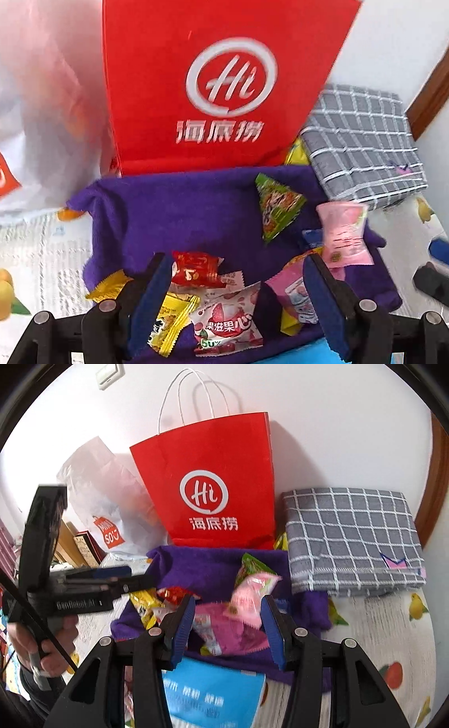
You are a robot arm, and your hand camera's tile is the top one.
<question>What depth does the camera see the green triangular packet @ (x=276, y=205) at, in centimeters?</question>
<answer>27.3</answer>
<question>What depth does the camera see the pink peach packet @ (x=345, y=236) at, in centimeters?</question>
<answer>20.1</answer>
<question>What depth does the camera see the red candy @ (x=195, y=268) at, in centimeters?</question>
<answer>20.6</answer>
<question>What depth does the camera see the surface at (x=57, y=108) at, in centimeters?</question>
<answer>17.8</answer>
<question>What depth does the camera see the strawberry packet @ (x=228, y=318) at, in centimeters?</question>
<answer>18.7</answer>
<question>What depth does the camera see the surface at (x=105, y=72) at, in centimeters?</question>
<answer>16.9</answer>
